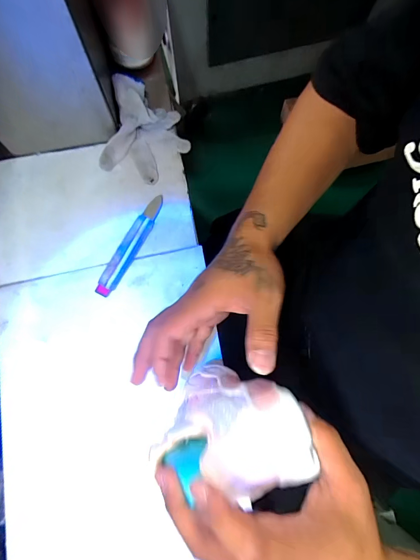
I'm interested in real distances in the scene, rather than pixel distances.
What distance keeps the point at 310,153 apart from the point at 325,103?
50mm

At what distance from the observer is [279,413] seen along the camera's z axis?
0.247 m

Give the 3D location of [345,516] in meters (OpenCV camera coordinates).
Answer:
(0.092, 0.161, 0.223)

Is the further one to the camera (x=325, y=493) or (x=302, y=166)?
(x=302, y=166)

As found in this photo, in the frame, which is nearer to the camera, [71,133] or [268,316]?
[268,316]

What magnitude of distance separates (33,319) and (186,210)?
0.878 ft

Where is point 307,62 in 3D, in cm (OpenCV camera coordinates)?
(36.6, -81.6, 122.6)

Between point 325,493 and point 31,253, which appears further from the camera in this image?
point 31,253

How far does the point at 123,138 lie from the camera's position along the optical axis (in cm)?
48.8

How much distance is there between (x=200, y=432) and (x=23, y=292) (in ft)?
1.103

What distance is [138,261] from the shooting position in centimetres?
47.1

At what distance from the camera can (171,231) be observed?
479 mm

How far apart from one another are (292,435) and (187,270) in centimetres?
27.7

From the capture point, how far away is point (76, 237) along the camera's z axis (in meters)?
0.484

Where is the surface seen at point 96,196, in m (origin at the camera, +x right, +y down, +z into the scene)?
(-0.171, -0.126, 0.493)

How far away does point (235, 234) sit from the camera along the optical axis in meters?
0.314

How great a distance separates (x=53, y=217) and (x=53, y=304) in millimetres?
129

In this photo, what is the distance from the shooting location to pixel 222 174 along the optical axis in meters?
1.341

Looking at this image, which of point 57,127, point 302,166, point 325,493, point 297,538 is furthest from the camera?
point 57,127

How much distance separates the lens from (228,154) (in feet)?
4.411

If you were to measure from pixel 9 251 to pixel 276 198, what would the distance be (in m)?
0.381

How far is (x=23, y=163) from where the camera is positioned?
49.8cm

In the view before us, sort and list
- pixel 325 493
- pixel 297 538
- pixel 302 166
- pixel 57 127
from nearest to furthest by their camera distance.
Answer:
1. pixel 297 538
2. pixel 325 493
3. pixel 302 166
4. pixel 57 127
